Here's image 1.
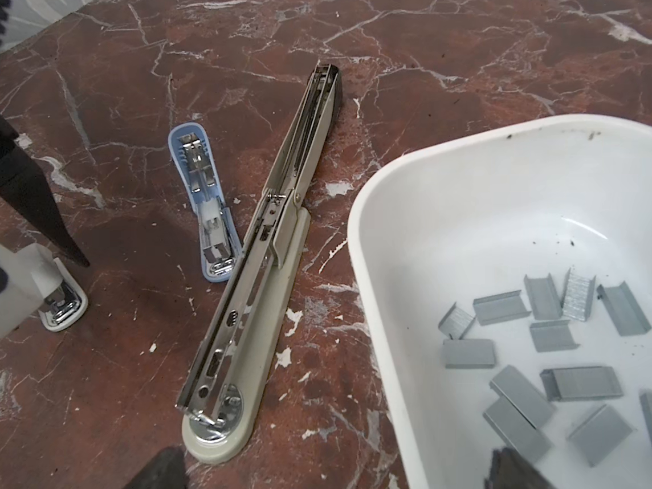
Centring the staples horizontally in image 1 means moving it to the left.
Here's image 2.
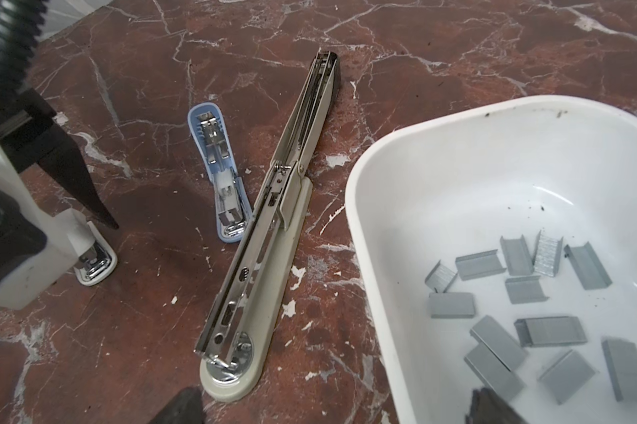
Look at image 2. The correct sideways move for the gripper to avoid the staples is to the left.
